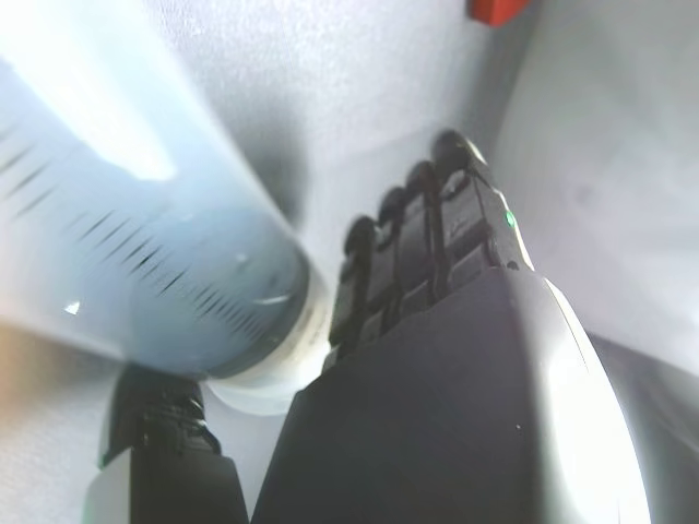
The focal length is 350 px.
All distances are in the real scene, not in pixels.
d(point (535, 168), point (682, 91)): 10.6 cm.
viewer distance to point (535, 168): 31.0 cm.
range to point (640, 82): 24.7 cm.
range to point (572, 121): 27.8 cm.
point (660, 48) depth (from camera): 23.6 cm.
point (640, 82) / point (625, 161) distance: 5.5 cm.
